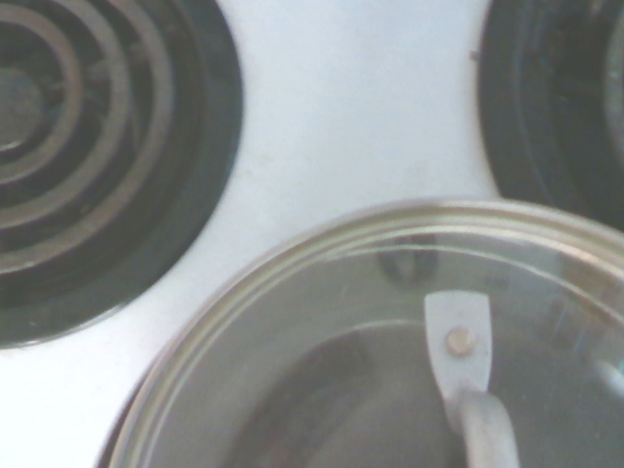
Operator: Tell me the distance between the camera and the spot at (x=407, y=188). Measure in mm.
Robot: About 299mm.
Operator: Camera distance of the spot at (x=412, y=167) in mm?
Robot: About 301mm.
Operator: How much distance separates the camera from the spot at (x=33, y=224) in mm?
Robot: About 294mm.
